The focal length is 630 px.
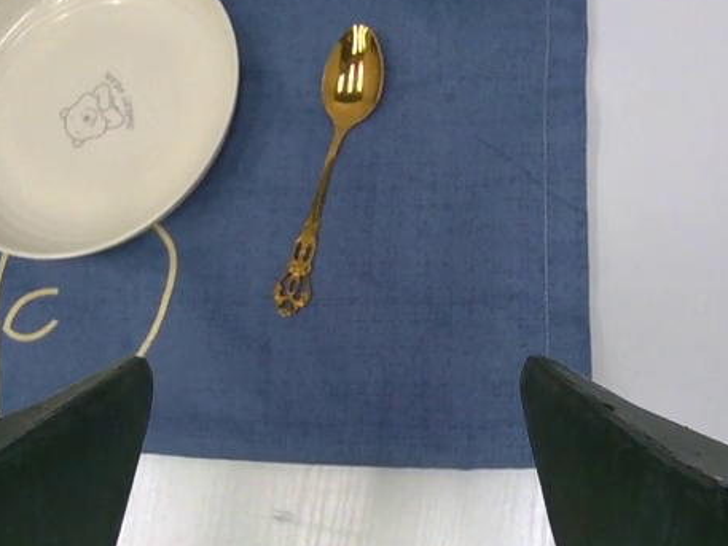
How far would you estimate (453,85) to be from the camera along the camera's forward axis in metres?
0.349

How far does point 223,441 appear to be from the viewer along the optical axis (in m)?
0.320

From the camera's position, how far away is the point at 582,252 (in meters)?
0.315

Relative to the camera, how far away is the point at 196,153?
356 mm

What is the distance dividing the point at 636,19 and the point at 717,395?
0.202m

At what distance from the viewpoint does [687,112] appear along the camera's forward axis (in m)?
0.326

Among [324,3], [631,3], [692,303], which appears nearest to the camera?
[692,303]

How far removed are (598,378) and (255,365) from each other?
0.172m

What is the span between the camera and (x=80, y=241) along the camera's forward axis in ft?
1.157

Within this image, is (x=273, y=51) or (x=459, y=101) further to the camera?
(x=273, y=51)

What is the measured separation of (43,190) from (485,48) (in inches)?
10.70

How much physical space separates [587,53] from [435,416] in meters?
0.210

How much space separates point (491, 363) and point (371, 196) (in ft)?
0.360

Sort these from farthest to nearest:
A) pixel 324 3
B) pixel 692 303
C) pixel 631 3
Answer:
pixel 324 3 > pixel 631 3 > pixel 692 303

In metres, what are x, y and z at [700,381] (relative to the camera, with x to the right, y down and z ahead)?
(0.158, 0.051, 0.294)

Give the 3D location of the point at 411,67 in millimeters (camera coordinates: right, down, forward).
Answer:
(27, -116, 356)

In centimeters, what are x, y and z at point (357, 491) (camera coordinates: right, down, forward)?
(-0.3, 10.8, 30.7)

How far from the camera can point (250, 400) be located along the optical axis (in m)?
0.323

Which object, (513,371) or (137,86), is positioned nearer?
(513,371)

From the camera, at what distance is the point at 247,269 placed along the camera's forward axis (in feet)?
1.129

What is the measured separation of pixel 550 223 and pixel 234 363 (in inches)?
7.07

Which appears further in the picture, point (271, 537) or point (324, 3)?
point (324, 3)

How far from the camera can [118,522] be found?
128 mm
